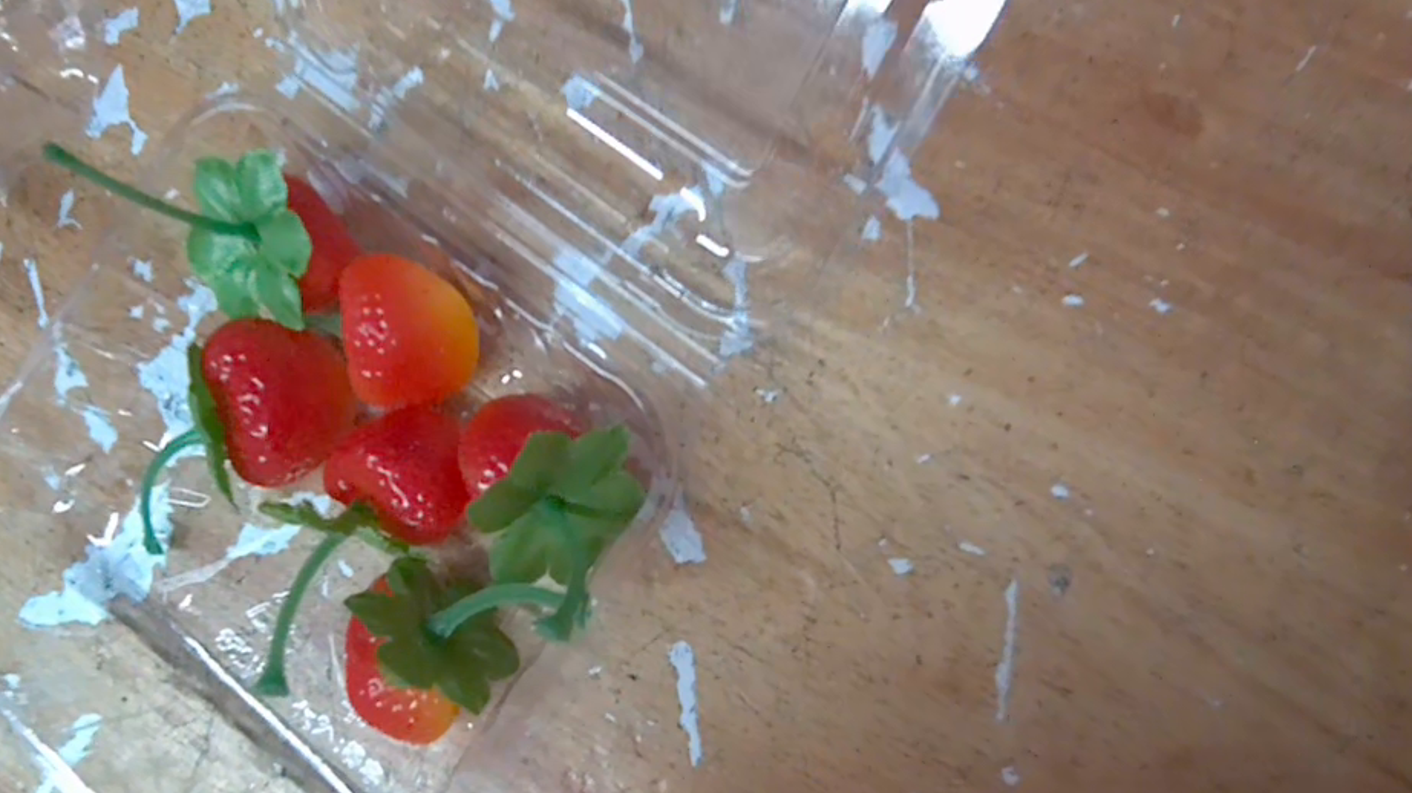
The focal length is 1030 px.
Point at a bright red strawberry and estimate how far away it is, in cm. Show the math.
Position in the image: (271, 368)
Edges: (221, 414), (345, 375)
Size in the image = √((345 − 221)² + (414 − 375)²) = 130 px
Real size ≈ 2.1 cm
Depth = focal length × real size / size in the image = 1030 × 2.1 / 130 = 16.6 cm
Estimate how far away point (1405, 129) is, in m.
0.157
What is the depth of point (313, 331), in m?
0.174
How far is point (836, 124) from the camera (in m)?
0.174
